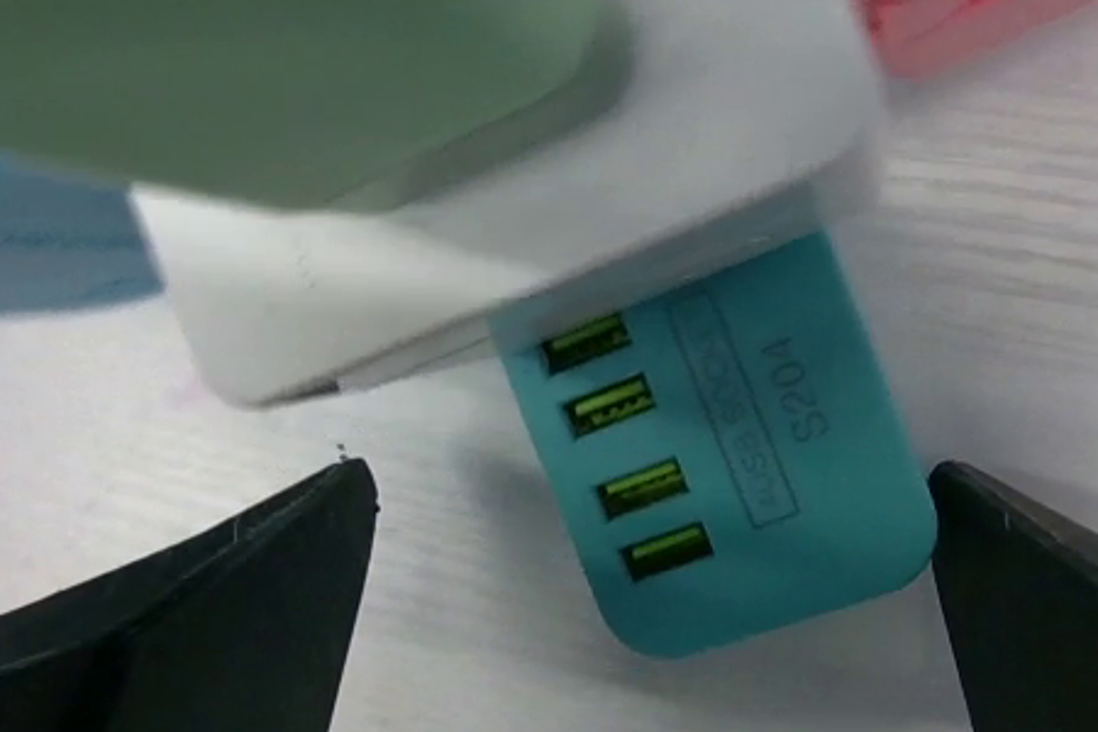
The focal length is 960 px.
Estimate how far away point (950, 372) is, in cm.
15.3
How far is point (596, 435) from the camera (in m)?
0.128
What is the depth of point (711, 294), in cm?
12.4
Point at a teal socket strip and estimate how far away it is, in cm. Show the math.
Position in the image: (721, 440)
Edges: (566, 525), (888, 398)
Size in the image = √((888 - 566)² + (525 - 398)²) = 346 px
True size ≈ 4.6 cm
Distance from the camera = focal length × true size / size in the image = 960 × 4.6 / 346 = 12.8 cm
